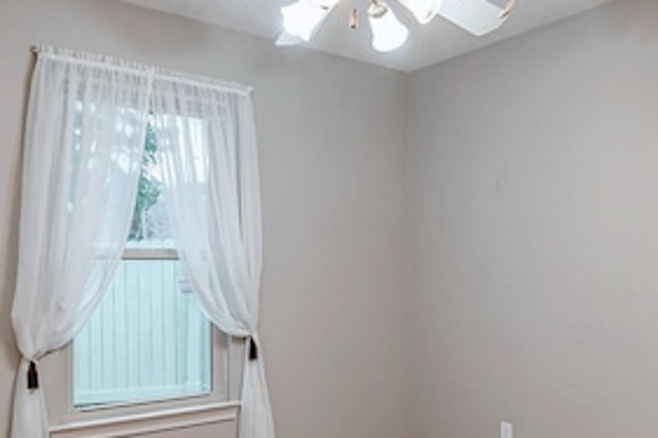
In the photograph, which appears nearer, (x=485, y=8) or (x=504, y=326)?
(x=485, y=8)

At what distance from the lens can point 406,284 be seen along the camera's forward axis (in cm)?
440

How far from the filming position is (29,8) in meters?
3.29

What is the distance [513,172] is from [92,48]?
2134 millimetres

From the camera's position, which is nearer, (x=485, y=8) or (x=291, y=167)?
(x=485, y=8)

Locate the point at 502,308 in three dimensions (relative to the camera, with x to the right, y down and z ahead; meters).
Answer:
(0.96, 0.49, 3.76)

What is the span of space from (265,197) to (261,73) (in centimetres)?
66

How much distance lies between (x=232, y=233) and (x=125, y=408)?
0.98 m

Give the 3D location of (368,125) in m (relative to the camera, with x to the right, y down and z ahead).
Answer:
(0.26, -0.56, 4.33)

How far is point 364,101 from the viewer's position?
4316 mm

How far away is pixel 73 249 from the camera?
324 cm

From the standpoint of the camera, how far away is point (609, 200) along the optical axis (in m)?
3.21

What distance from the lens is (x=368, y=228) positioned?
4.29 metres

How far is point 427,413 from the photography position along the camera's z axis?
422 cm

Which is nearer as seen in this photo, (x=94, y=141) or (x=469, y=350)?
(x=94, y=141)

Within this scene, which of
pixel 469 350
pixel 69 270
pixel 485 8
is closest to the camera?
pixel 485 8

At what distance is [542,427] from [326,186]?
1791mm

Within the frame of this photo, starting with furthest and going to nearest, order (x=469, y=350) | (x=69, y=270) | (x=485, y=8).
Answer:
(x=469, y=350), (x=69, y=270), (x=485, y=8)

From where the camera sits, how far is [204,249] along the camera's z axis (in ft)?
11.9

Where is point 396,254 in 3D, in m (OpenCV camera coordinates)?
(0.44, 0.23, 4.40)

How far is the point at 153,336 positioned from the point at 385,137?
5.95ft

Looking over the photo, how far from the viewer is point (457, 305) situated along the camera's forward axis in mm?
4043

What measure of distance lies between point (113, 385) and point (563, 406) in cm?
218
